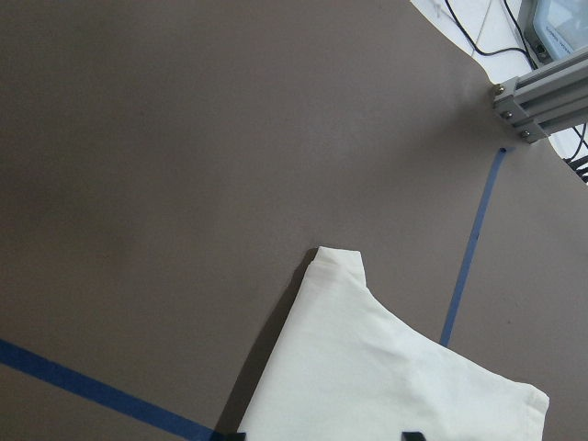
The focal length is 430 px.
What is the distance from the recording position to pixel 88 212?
0.796 feet

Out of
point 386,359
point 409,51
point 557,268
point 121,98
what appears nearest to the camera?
point 121,98

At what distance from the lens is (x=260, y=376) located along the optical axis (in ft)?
0.910

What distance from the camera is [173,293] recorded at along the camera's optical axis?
0.847 ft

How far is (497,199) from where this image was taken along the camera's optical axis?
0.423 metres

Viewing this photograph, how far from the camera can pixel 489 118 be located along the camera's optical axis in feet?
1.427

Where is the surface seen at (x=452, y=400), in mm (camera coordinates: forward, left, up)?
(355, -131, -147)

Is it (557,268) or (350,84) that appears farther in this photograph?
(557,268)

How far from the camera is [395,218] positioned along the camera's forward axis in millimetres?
354

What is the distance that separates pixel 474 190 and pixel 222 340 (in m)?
0.278

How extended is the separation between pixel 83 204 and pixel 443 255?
11.25 inches

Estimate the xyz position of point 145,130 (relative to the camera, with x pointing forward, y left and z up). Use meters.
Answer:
(0.265, 0.092, 0.057)

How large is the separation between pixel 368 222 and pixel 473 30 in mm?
449

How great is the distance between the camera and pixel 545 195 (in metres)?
0.465

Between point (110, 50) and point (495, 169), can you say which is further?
point (495, 169)

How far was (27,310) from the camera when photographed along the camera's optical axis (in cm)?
22.1

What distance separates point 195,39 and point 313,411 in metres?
0.265

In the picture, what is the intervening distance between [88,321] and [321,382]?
156 millimetres

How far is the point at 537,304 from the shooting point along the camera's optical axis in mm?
429

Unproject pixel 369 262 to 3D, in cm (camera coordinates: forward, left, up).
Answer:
(33.4, -5.9, -3.1)

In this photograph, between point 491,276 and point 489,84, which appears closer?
point 491,276

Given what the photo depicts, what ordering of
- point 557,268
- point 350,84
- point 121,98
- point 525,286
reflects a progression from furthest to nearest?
point 557,268 → point 525,286 → point 350,84 → point 121,98

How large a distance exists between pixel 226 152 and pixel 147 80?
0.218ft
